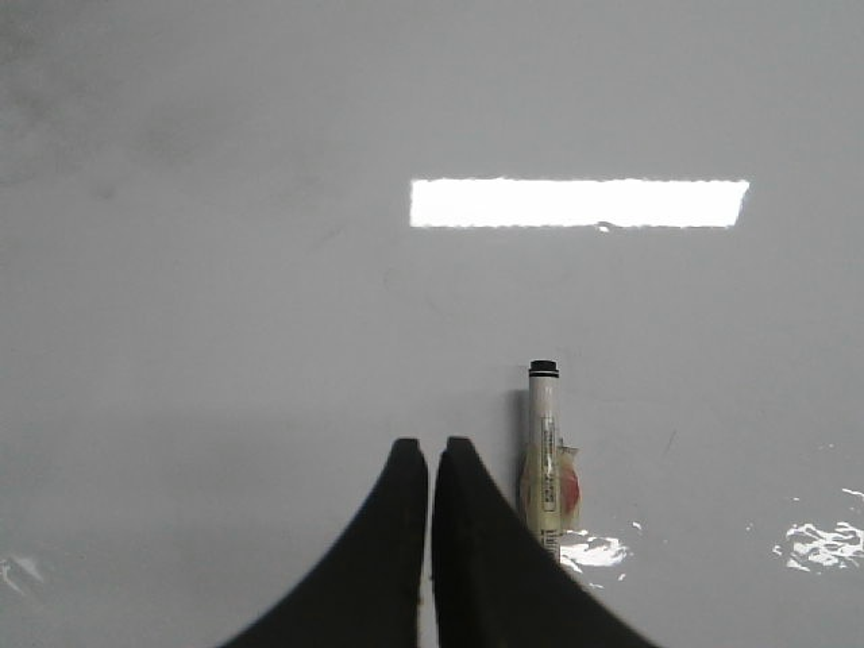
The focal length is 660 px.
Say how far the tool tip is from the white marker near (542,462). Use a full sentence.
The white marker near (542,462) is located 224 mm from the end effector's fingertips.

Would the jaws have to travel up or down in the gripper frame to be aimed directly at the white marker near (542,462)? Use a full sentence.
For pointing at the white marker near (542,462), the required vertical shift in gripper coordinates is down.

